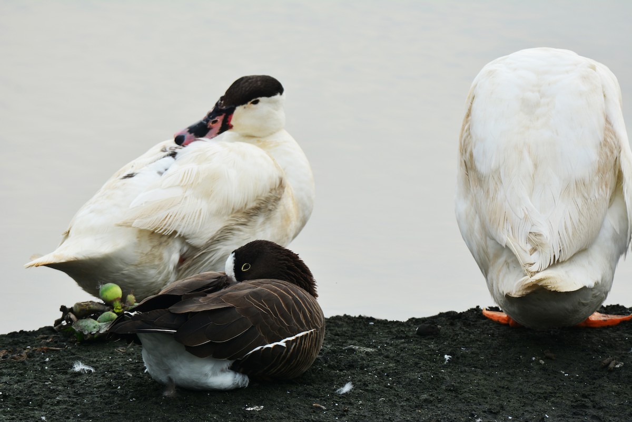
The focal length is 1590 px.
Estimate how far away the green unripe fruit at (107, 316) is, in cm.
937.5
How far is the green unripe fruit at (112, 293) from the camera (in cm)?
958.6
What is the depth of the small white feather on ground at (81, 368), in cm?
825.0
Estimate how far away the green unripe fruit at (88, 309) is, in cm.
969.5
